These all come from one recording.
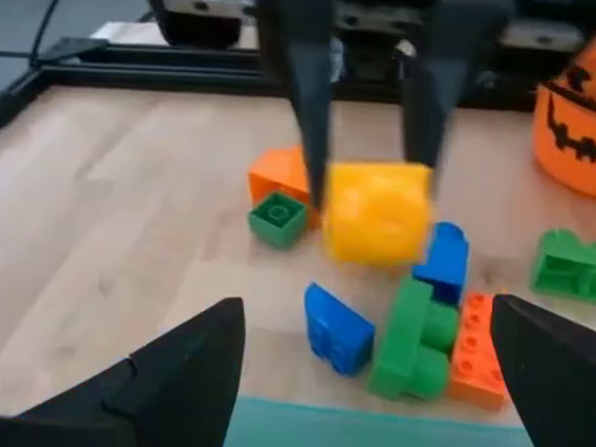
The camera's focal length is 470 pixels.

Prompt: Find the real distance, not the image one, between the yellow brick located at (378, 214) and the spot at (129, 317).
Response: ~0.230 m

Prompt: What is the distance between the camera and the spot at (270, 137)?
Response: ~0.447 m

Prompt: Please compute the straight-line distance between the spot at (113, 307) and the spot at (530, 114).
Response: ~0.414 m

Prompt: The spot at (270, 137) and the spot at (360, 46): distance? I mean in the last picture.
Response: ~0.256 m

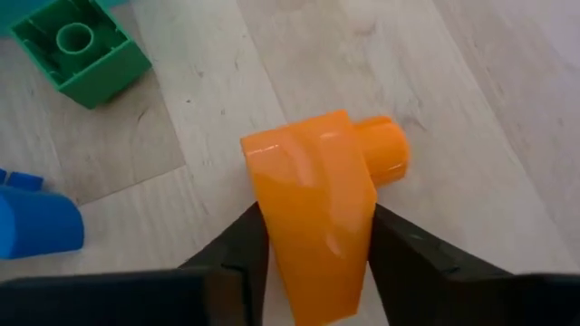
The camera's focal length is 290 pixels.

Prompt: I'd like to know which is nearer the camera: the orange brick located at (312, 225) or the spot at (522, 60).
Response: The orange brick located at (312, 225)

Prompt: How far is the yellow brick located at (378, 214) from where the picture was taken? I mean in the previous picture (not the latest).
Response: ~0.133 m

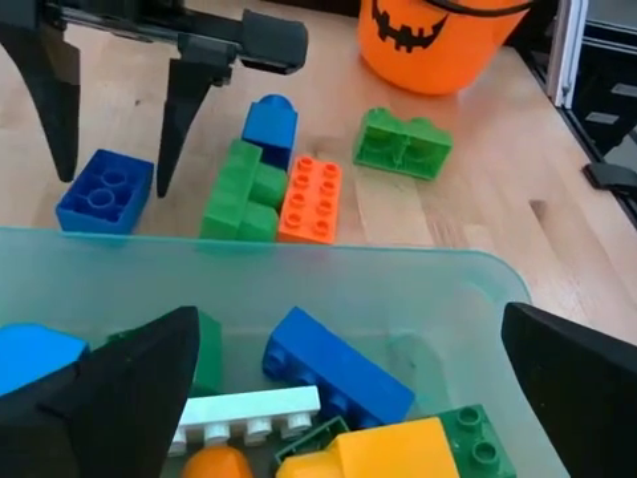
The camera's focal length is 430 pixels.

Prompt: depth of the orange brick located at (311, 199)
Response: ~0.253 m

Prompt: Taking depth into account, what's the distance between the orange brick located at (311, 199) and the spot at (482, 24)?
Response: ~0.194 m

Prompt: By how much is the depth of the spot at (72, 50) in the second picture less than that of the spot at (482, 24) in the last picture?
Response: 0.211 m

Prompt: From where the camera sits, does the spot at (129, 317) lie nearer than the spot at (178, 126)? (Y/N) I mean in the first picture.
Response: Y

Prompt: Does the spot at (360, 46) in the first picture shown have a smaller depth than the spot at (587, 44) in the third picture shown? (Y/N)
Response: Y

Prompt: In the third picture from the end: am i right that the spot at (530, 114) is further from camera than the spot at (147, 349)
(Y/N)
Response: Y

